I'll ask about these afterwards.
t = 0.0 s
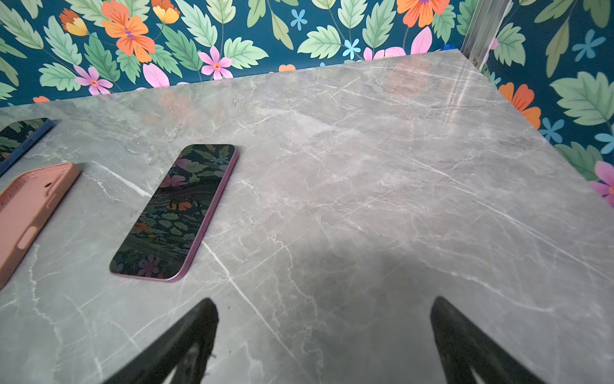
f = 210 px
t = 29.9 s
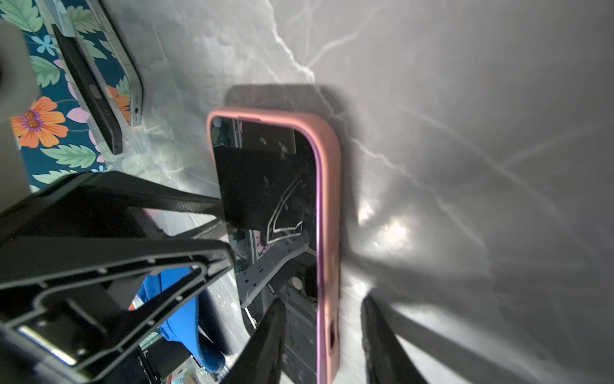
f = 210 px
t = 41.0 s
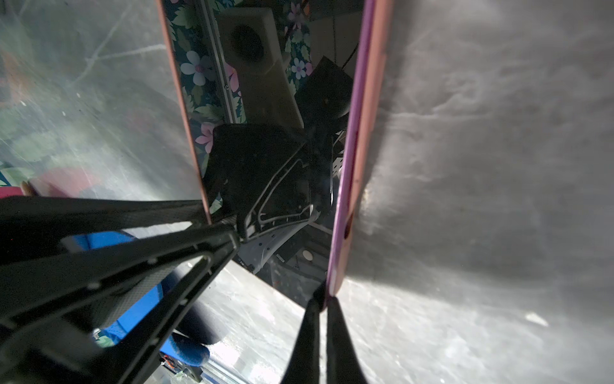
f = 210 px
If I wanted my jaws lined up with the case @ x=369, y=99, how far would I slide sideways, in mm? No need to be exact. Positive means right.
+15
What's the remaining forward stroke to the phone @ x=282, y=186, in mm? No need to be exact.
17
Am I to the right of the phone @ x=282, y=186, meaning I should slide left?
yes
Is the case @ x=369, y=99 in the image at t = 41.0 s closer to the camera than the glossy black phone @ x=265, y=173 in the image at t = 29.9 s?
yes
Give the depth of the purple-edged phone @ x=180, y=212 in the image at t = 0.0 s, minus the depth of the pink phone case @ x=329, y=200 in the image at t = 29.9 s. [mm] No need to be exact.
132
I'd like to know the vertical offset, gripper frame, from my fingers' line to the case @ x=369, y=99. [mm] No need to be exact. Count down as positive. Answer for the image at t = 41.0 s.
-80
